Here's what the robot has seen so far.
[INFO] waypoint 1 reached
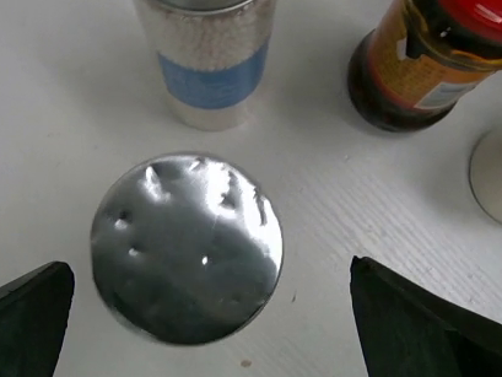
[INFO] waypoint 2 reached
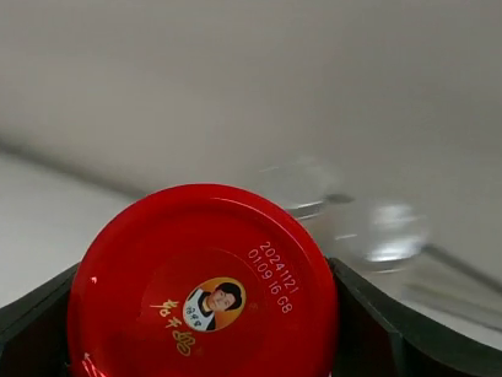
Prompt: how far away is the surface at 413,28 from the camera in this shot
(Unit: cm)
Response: approx. 40.4 cm

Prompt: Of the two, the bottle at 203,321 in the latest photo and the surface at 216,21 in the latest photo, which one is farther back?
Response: the surface at 216,21 in the latest photo

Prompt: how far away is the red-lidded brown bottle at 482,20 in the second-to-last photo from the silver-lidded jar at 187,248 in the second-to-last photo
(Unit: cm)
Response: approx. 13.0 cm

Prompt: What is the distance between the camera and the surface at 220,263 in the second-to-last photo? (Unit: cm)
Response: approx. 13.6 cm

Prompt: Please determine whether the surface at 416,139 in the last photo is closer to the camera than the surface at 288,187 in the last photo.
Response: no

